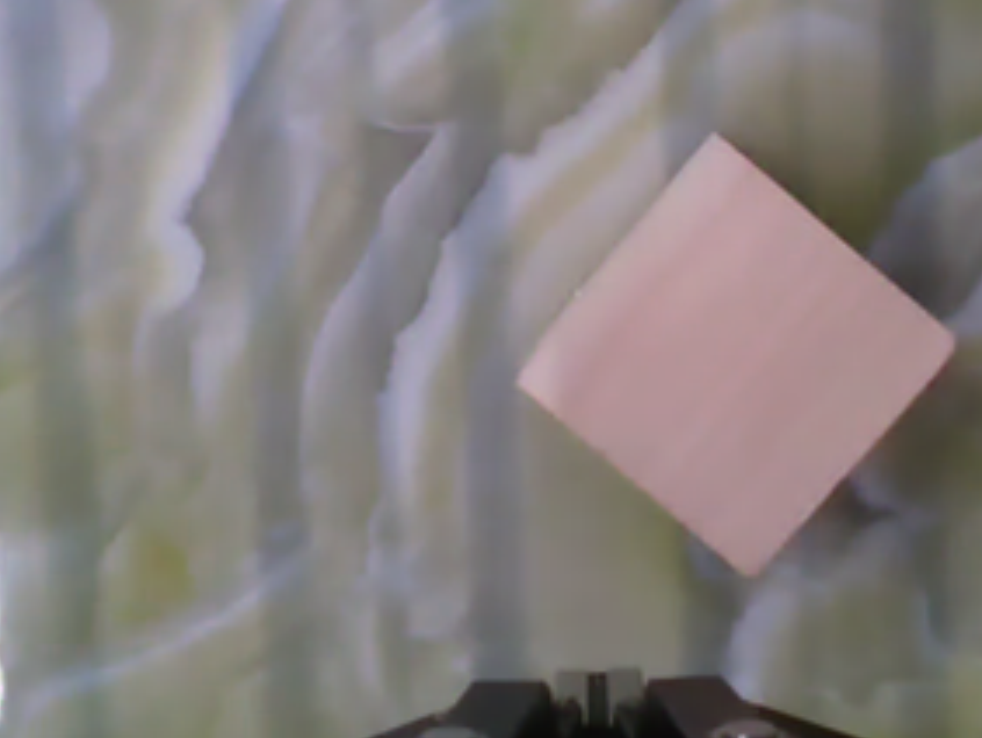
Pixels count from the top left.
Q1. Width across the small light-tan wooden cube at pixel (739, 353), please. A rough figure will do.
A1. 2 inches

